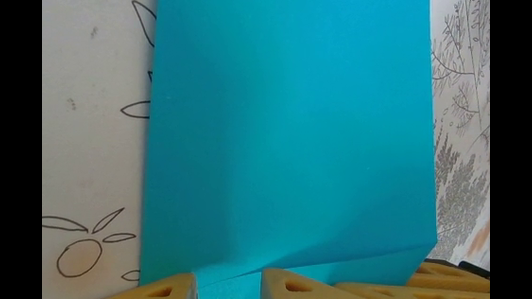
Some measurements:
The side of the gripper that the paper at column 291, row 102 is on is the right.
